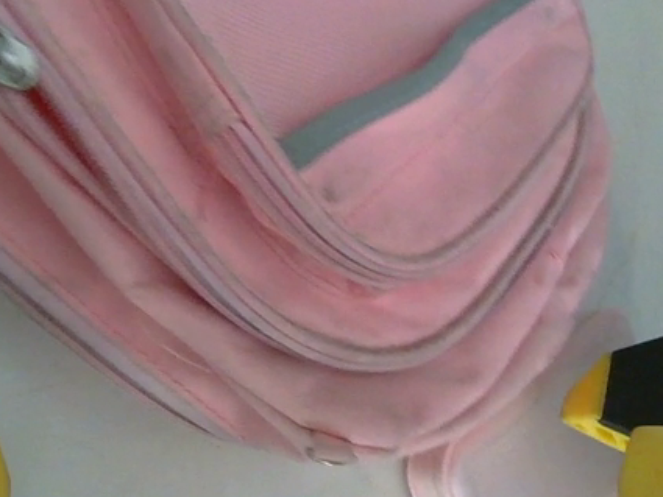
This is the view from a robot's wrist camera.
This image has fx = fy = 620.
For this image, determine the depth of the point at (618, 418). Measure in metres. 0.267 m
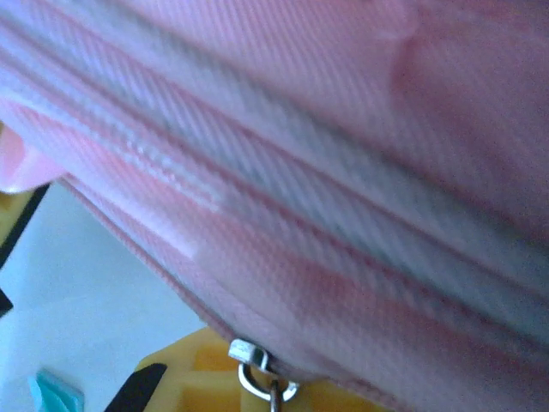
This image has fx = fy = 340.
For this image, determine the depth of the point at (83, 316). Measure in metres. 0.214 m
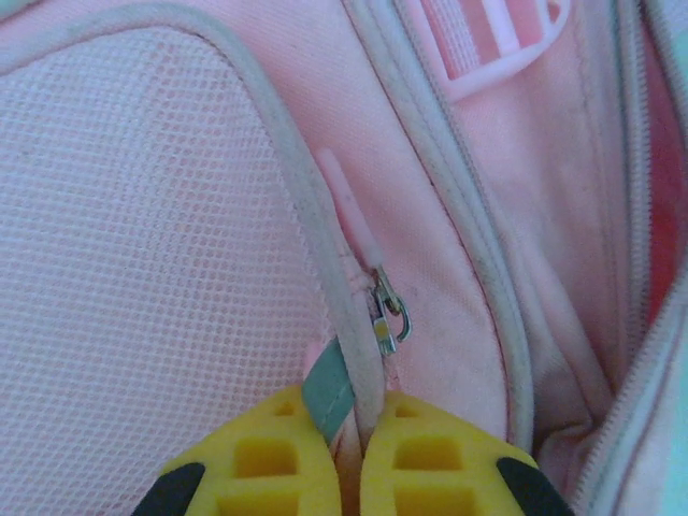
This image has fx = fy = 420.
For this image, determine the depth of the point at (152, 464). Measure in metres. 0.091 m
